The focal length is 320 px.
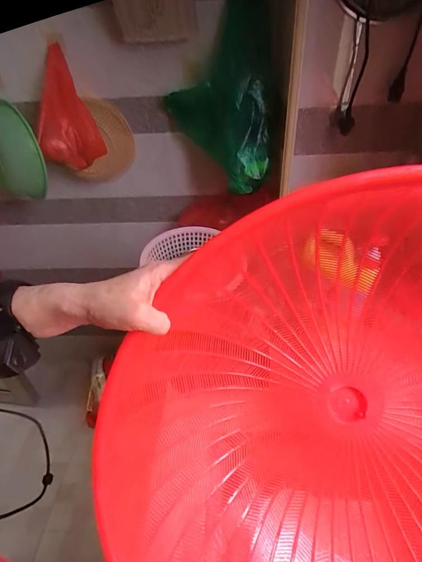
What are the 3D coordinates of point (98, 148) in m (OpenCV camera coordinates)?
(-0.317, -0.374, 0.910)

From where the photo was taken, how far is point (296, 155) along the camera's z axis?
2.509ft

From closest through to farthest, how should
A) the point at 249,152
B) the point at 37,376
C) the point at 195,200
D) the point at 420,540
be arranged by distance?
the point at 420,540 < the point at 249,152 < the point at 195,200 < the point at 37,376

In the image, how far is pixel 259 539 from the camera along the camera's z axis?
1.493 feet

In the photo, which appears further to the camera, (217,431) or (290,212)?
(217,431)

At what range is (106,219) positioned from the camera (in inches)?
45.59

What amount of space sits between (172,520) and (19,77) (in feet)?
3.895

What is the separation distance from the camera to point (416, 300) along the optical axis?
0.439 m

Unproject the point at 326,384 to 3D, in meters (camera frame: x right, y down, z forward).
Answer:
(0.176, 0.158, 0.491)

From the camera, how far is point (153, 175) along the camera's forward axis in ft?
4.000

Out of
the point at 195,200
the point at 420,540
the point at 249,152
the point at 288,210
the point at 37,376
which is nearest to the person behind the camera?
the point at 288,210

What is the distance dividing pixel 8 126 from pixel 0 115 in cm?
3.6

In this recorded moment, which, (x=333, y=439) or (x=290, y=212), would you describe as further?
(x=333, y=439)

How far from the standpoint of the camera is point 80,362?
150.0 centimetres

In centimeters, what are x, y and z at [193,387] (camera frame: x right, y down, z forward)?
(-2.4, 15.1, 45.5)

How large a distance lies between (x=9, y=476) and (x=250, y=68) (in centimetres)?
167.8

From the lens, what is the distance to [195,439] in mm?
459

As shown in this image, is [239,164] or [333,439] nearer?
[333,439]

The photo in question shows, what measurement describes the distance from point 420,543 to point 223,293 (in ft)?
1.462

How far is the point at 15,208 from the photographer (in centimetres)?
119.7

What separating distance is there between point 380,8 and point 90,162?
2.448ft

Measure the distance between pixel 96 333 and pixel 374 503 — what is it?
4.151ft

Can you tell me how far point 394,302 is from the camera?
1.487 ft
